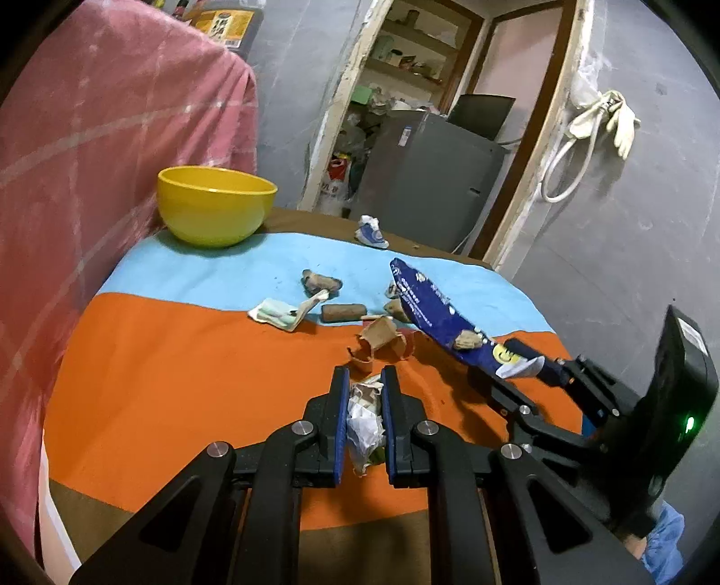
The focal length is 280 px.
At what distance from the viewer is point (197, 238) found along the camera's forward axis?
0.741ft

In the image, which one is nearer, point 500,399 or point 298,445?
point 298,445

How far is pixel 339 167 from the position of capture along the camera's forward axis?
1500 mm

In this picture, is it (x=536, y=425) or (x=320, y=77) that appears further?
(x=320, y=77)

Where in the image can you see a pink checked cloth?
(113, 149)

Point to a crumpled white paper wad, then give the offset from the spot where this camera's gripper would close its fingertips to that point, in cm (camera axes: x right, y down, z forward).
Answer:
(366, 425), offset (0.2, 0.9, -3.9)

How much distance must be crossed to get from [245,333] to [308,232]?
7.49 inches

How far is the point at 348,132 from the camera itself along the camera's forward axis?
1444mm

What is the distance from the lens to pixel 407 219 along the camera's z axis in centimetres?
120.7

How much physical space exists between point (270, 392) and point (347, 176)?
5.281ft

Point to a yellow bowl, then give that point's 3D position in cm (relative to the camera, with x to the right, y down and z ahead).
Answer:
(216, 205), at (-12.7, -8.5, 20.7)

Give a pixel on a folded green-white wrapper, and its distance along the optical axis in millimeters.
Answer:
(276,313), 197 millimeters

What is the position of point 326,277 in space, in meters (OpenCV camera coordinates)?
(-0.032, -0.024, 0.252)

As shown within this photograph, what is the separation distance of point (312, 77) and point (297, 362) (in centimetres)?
70.6

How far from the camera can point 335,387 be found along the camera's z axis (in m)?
0.100

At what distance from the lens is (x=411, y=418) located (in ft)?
0.282

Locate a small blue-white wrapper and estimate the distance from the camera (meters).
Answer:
(371, 232), 0.337 meters

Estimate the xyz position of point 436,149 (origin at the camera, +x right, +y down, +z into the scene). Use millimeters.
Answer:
(320, -653, 1015)

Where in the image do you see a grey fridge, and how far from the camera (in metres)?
(428,180), 1.102 metres

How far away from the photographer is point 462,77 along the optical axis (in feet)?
4.588

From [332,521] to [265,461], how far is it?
0.254 feet

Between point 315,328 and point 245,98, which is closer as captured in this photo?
point 315,328

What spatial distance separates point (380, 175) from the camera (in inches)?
48.99
